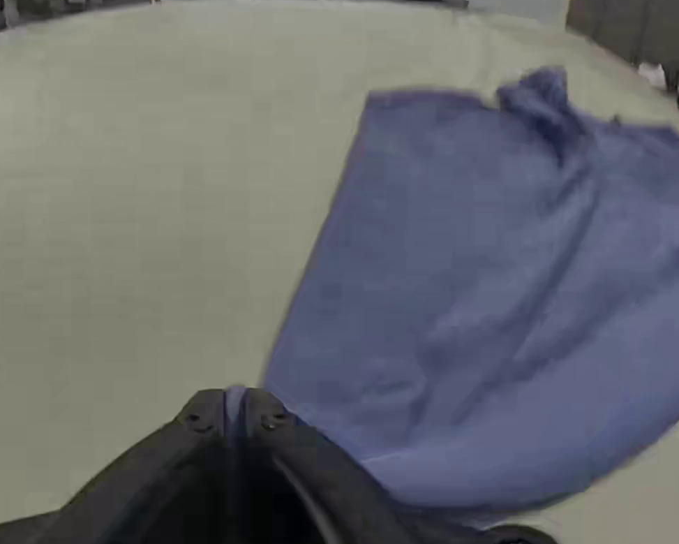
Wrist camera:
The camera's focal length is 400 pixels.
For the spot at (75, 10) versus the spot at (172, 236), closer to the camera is the spot at (172, 236).
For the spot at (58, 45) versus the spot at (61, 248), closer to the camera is the spot at (61, 248).
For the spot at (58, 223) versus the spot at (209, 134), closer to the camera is the spot at (58, 223).
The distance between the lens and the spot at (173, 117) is 323 mm.
